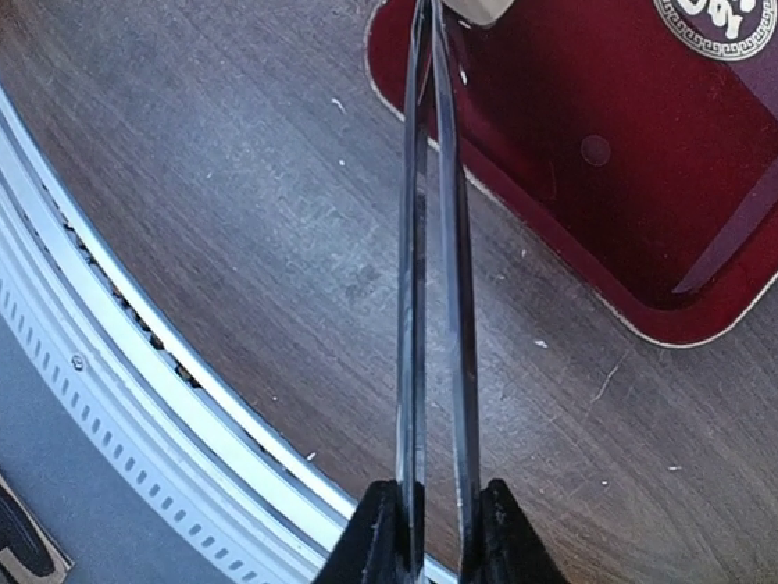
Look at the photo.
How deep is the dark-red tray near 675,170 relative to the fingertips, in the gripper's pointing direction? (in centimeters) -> Along the tool axis, the dark-red tray near 675,170 sits beyond the tool tip by 9.0 cm.
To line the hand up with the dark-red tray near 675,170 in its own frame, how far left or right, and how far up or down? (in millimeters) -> The alignment correction needed for the dark-red tray near 675,170 in the end effector's frame is 87 mm right and 51 mm up.
